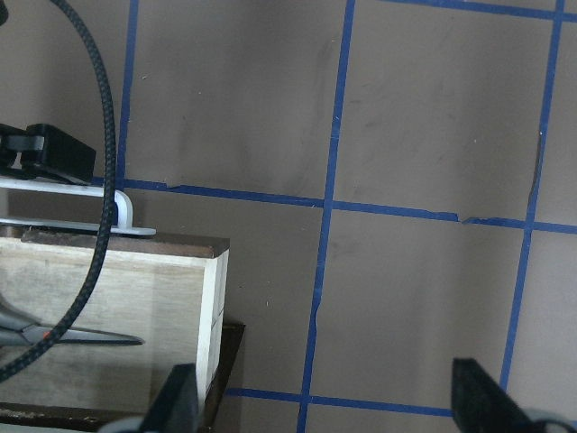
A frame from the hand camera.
In the left-right direction, the scissors seen at (21, 329) is displaced from the claw by 26cm to the left.
The scissors seen at (21, 329) appears at a camera distance of 37cm.
